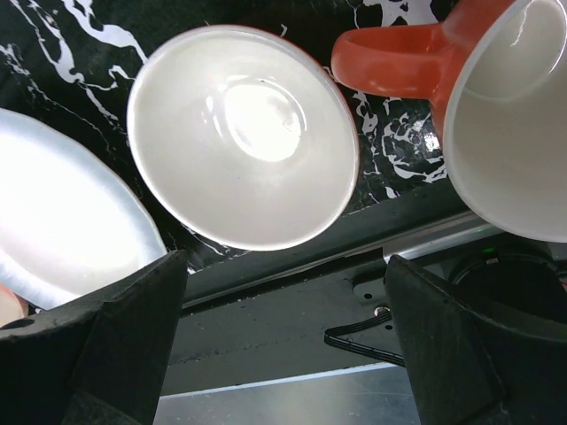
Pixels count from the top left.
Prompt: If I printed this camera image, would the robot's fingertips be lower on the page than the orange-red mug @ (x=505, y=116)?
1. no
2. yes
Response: 2

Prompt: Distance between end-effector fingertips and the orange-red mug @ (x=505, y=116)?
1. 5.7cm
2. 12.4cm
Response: 2

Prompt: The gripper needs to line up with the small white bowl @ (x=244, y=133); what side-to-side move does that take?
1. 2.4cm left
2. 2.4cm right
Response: 1

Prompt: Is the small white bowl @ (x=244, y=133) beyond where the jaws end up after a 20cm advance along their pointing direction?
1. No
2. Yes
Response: 1

